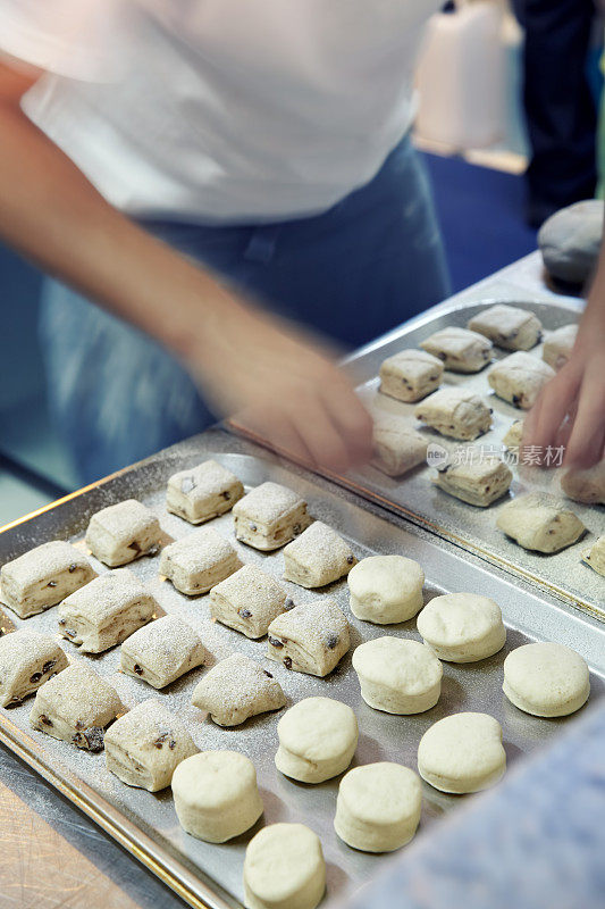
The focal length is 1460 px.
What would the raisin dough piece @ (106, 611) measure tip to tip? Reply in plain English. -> About 6.7 centimetres.
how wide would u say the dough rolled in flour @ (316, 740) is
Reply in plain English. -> 5.6 centimetres, roughly.
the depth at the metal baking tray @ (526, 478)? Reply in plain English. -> Maybe 113.7 centimetres.
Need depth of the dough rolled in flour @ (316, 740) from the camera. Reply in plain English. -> Roughly 90.0 centimetres from the viewpoint.
